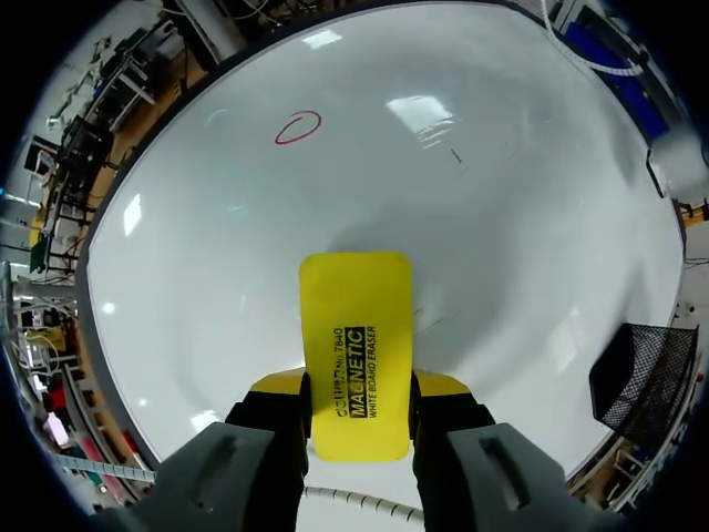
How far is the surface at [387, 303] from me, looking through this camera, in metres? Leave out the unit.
0.091

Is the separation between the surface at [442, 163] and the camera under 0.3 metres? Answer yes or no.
yes

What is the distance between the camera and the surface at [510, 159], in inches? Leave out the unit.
4.8

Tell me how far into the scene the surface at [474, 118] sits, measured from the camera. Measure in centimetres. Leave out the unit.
12.7

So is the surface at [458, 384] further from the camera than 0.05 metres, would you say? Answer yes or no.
yes

